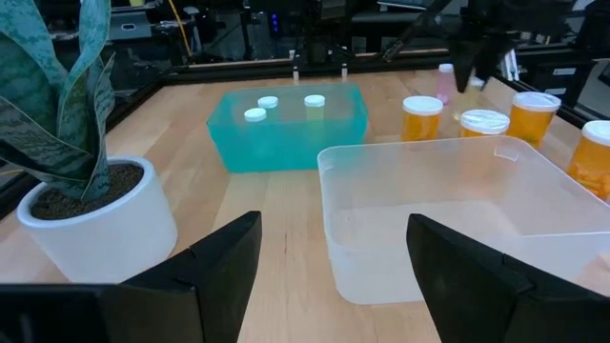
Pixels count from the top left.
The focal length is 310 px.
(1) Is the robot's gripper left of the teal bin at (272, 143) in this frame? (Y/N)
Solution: N
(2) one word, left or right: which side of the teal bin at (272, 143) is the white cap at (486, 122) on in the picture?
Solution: right
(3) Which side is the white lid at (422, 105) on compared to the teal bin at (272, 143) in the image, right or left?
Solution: right
